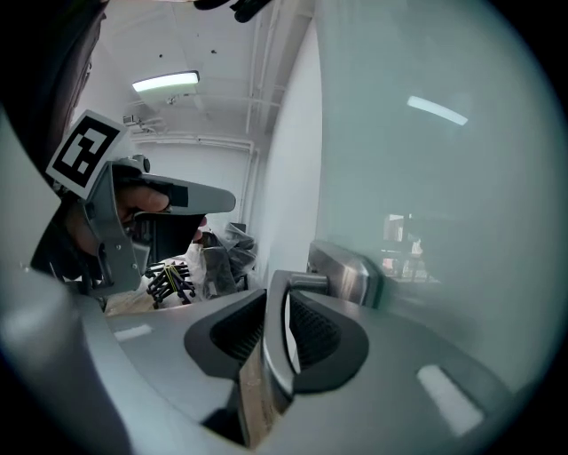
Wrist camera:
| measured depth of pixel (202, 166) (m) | 2.97 |
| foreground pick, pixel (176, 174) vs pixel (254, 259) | pixel (254, 259) |
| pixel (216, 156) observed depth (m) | 3.03 |
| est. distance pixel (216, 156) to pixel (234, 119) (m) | 1.12 |
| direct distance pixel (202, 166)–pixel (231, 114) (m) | 1.59 |
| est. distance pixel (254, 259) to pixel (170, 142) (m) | 3.76 |
